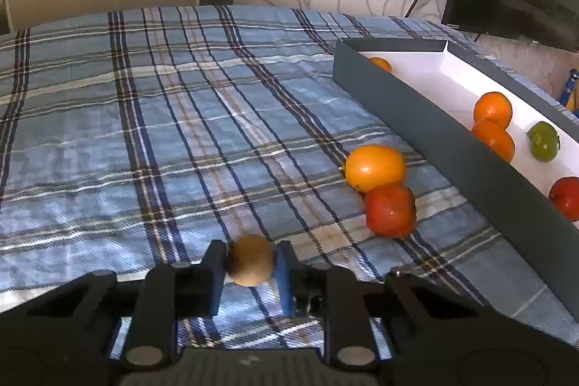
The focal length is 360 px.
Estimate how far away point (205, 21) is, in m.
0.390
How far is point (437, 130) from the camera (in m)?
0.227
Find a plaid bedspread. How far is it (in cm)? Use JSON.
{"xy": [61, 153], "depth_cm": 22.7}
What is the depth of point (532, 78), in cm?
102.1
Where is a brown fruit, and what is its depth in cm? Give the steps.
Location: (251, 259)
Edge pixels: (250, 233), (250, 286)
Apparent size = 286 − 233 = 53 px
Actual size ≈ 2.4 cm
Depth = focal length × actual size / apparent size = 360 × 2.4 / 53 = 16.3 cm
